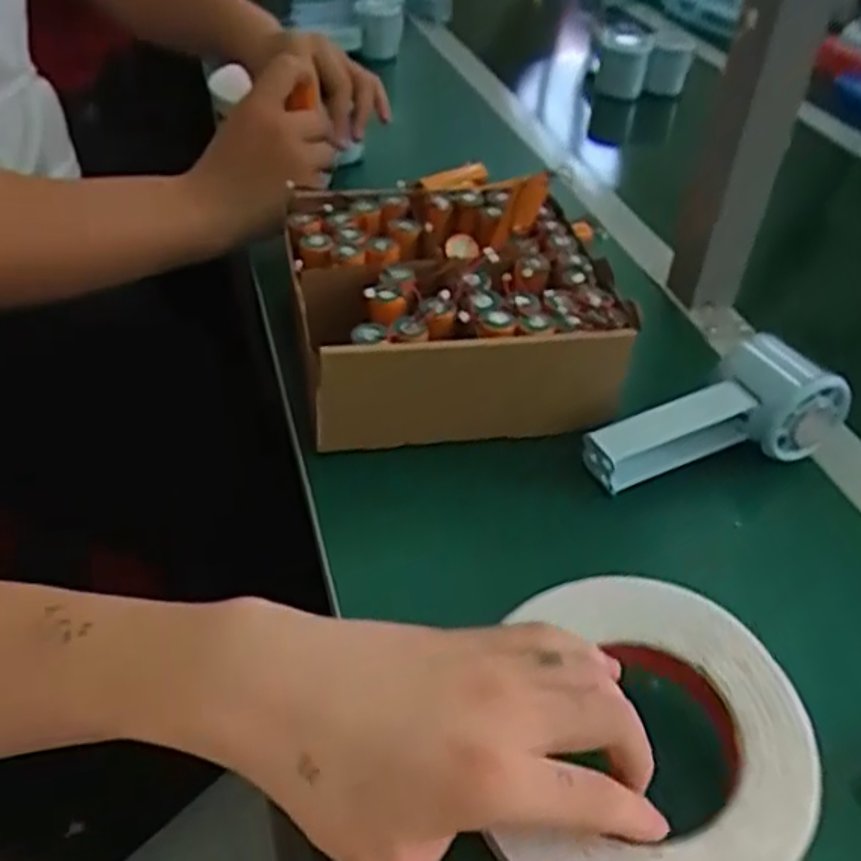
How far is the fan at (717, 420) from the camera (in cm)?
49.9
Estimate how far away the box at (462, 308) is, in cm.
55.5
